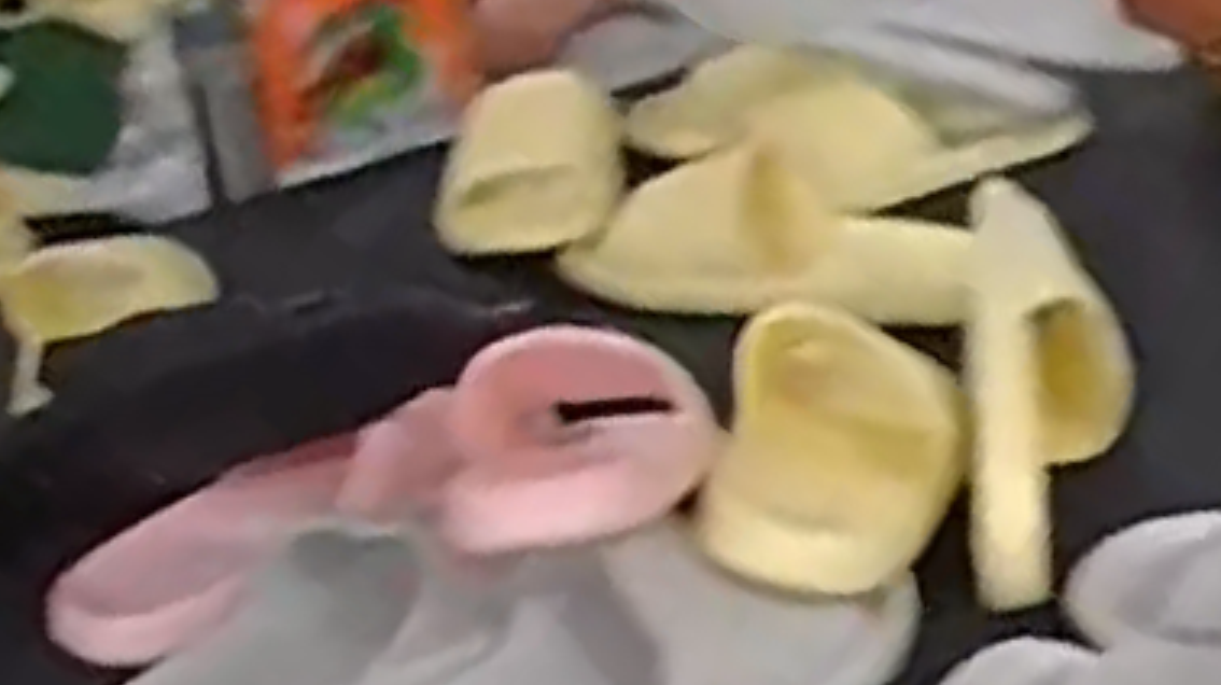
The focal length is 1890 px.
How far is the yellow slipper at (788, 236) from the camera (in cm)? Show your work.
Edge pixels: (557, 254), (968, 278)
Real size parallel to the image plane ≈ 23.0 cm
Size in the image = √((968 - 557)² + (278 - 254)²) = 412 px
Distance = focal length · real size / size in the image = 1890 · 23.0 / 412 = 105.5 cm
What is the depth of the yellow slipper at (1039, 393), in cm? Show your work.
Edge pixels: (1014, 183), (1014, 610)
Real size parallel to the image plane ≈ 18.1 cm
Size in the image = 610 - 183 = 427 px
Distance = focal length · real size / size in the image = 1890 · 18.1 / 427 = 80.1 cm
